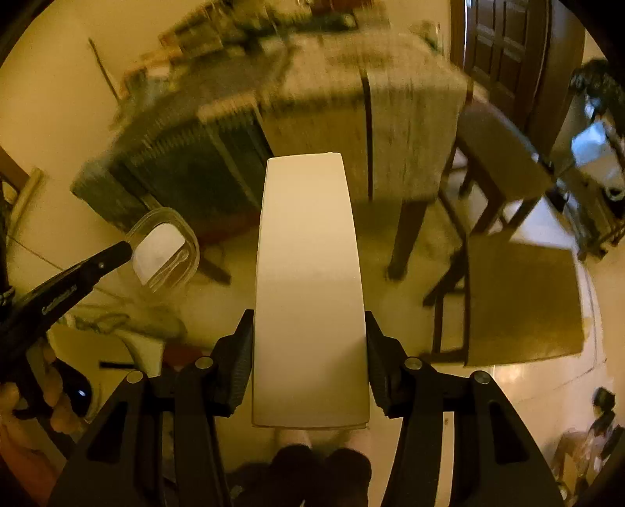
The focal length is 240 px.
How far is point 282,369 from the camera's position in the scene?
0.313 feet

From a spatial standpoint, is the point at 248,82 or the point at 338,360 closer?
the point at 338,360

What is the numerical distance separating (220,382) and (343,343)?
0.176ft

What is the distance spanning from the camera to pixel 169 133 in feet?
0.885

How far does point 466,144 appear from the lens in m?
0.493

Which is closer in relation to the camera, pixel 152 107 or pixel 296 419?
pixel 296 419

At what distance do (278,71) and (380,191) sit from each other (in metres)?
0.249

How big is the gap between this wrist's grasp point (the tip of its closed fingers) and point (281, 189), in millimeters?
79

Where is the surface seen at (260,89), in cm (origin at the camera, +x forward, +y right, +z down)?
(24.6, -5.7, -21.3)

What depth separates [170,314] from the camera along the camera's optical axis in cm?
94.9

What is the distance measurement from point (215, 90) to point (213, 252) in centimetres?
87.0

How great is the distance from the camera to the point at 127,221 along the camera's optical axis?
1.501 feet

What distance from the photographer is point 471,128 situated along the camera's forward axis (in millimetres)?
509

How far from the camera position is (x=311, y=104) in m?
0.234

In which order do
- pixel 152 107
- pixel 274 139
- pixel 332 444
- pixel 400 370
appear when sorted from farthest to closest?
1. pixel 332 444
2. pixel 152 107
3. pixel 274 139
4. pixel 400 370

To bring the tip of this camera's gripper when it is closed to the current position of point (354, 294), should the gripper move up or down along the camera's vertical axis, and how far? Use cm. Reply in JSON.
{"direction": "up", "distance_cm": 2.0}

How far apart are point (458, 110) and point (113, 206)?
65.0cm

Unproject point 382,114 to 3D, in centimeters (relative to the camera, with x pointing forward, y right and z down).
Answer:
(23.8, 9.1, -17.0)

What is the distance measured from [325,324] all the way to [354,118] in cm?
24.8

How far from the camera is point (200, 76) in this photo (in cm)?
38.0

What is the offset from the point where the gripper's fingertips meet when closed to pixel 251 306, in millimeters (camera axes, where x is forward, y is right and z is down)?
(799, -216, 156)

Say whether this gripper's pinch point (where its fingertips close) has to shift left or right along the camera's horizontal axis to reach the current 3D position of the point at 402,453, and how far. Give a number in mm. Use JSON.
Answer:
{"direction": "right", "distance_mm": 23}

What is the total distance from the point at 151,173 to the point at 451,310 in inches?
37.79

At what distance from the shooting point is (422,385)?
62 mm

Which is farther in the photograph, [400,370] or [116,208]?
[116,208]

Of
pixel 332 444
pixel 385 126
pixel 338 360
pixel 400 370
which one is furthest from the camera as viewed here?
pixel 332 444

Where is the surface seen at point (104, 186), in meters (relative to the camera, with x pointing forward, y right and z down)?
(0.340, -0.401, -0.144)
